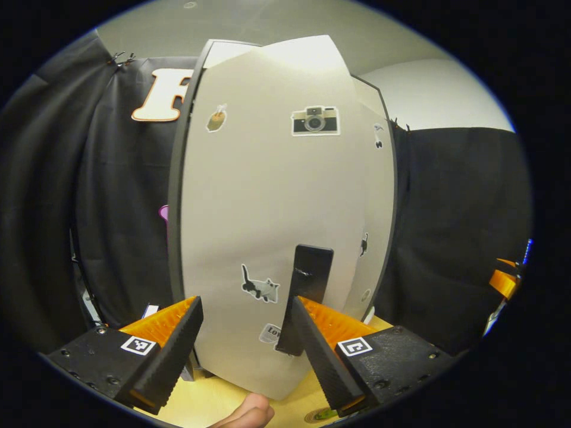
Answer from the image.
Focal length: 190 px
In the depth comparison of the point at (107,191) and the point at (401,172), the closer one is the point at (107,191).
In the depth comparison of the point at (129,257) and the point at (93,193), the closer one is the point at (93,193).
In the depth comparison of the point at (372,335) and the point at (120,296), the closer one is the point at (372,335).
